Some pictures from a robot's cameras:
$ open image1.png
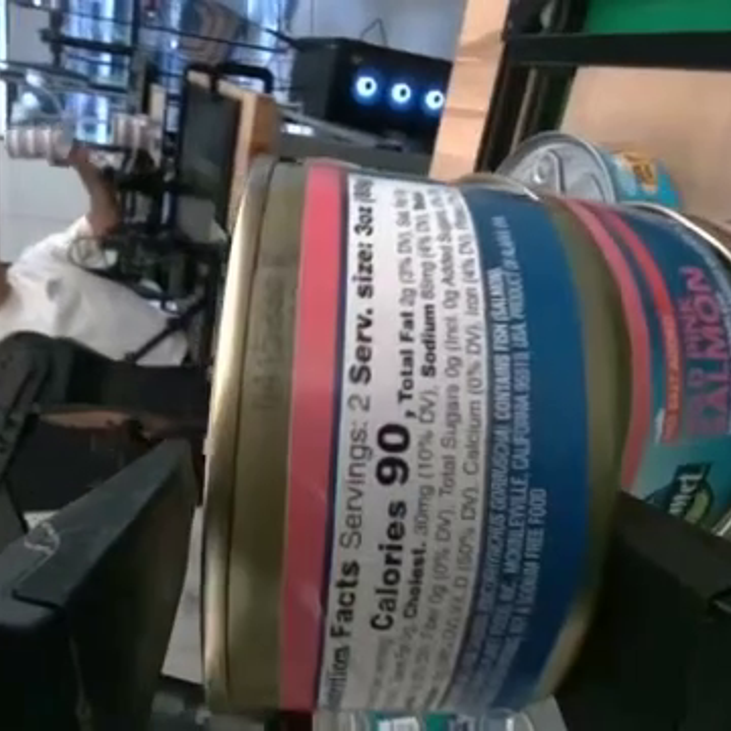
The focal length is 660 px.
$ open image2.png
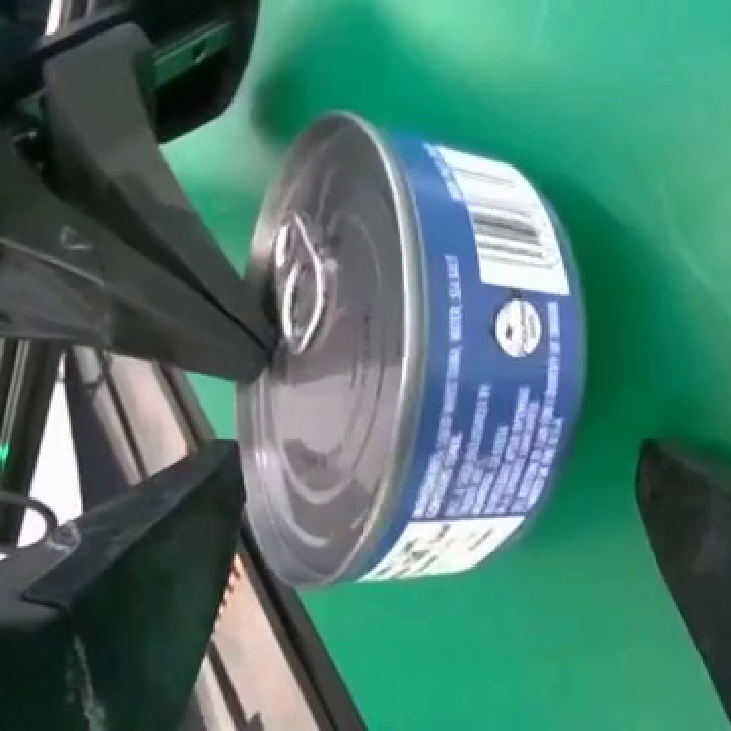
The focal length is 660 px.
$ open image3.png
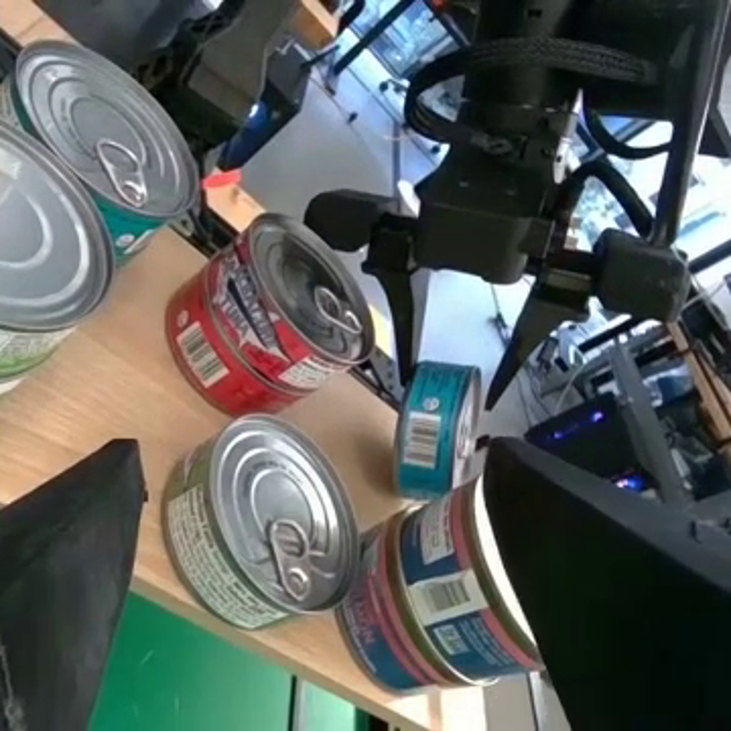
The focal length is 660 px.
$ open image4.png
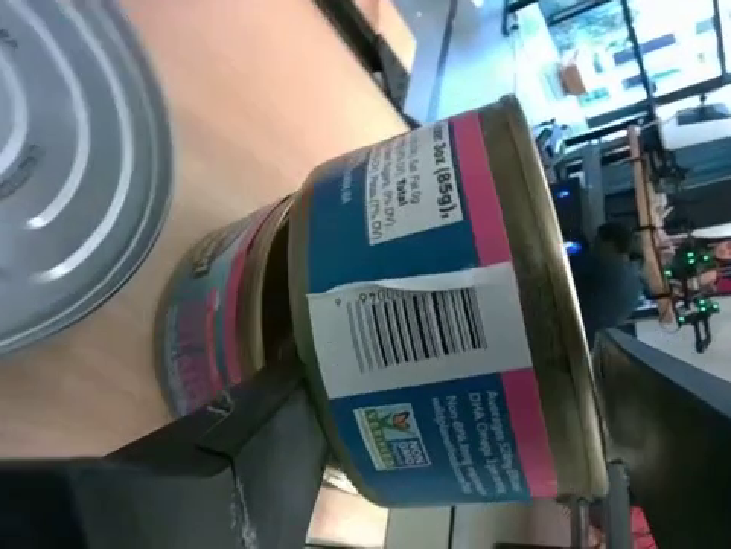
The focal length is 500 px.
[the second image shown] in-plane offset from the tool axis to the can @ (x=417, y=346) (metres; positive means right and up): [-0.01, 0.02]
